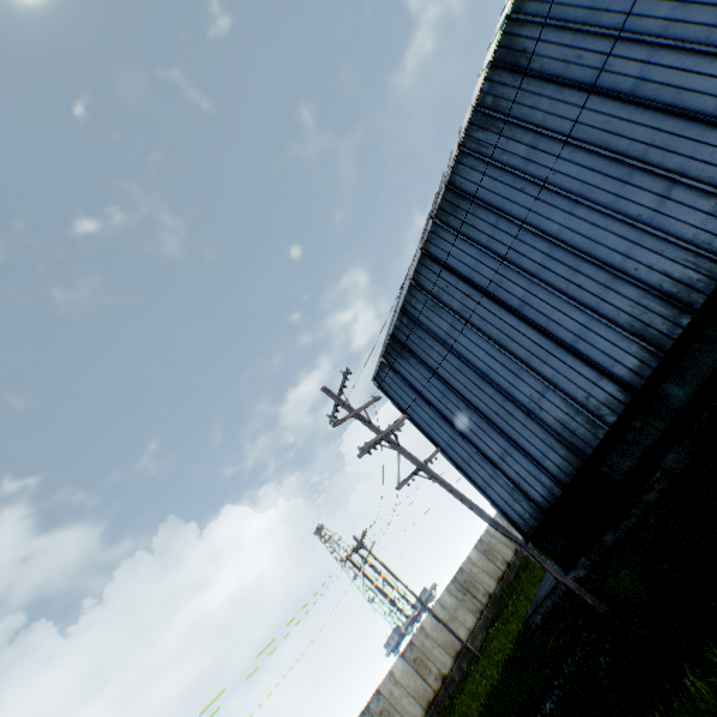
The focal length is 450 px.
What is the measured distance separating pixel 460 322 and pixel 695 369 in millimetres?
7881

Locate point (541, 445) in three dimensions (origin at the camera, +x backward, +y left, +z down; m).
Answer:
(-16.25, -6.65, 3.04)

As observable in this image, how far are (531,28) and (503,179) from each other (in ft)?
15.4

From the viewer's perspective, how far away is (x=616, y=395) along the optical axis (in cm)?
1392

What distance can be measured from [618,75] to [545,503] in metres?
14.0

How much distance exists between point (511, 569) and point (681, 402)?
94.9 feet

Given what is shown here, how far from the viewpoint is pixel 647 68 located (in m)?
11.6

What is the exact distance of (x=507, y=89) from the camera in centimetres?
1468

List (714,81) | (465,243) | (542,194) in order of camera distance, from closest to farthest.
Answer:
(714,81) → (542,194) → (465,243)

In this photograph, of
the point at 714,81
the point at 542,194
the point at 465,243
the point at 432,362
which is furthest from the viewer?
the point at 432,362

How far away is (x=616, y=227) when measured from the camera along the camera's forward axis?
12966 mm

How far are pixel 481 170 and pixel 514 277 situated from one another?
13.6ft

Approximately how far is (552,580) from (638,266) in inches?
479

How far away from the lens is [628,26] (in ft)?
38.3

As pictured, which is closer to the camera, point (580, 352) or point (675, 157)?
point (675, 157)

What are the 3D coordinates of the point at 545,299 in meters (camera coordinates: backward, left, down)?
(-15.08, -6.47, -2.03)

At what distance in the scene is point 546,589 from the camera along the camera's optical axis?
58.1 ft

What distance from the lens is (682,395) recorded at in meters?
12.7

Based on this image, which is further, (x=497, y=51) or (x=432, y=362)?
(x=432, y=362)

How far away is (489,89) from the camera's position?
15.2 meters

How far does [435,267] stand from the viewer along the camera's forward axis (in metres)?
18.5

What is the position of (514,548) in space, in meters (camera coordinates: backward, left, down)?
(-38.86, -13.36, 15.74)

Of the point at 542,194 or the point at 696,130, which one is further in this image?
the point at 542,194
